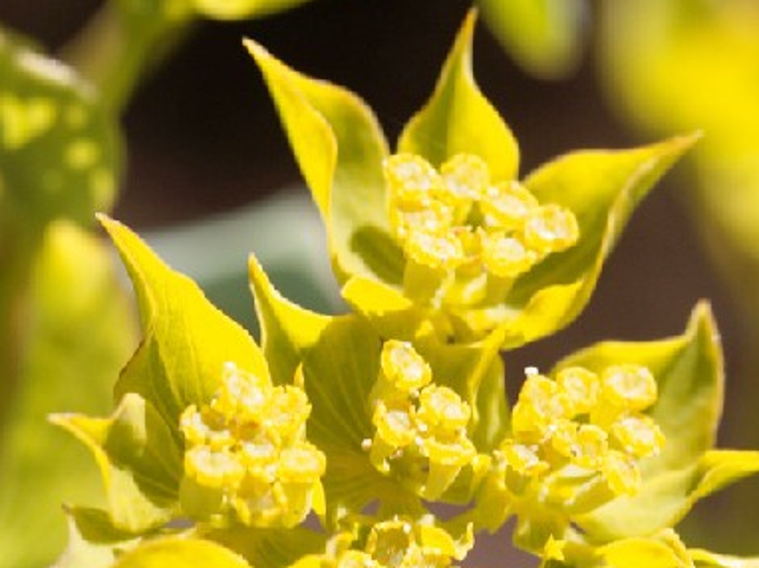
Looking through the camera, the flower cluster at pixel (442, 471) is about 5.6 inches away.
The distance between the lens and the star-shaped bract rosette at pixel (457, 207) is 5.7 inches.
